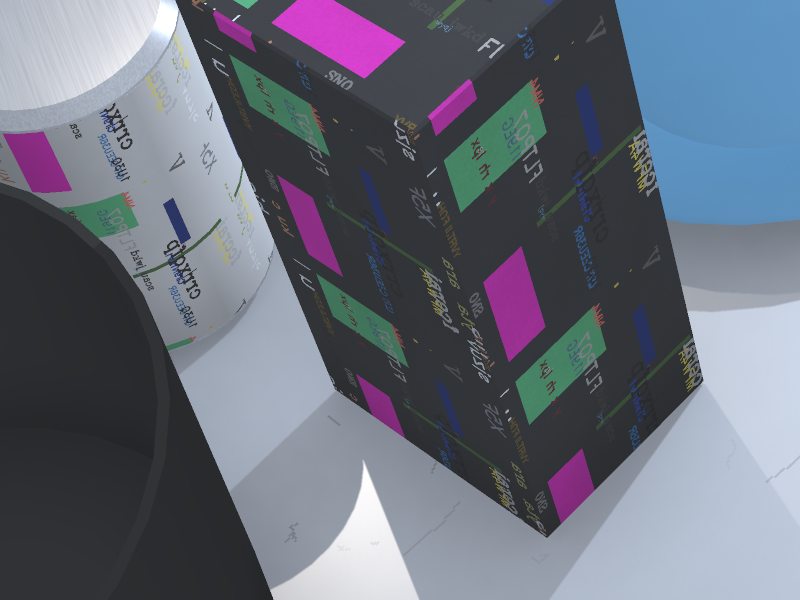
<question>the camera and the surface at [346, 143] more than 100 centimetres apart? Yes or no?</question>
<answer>no</answer>
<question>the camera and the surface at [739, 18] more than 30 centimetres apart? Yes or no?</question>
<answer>yes</answer>
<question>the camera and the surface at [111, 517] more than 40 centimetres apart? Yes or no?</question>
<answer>yes</answer>
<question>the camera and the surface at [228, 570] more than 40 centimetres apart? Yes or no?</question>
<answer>yes</answer>
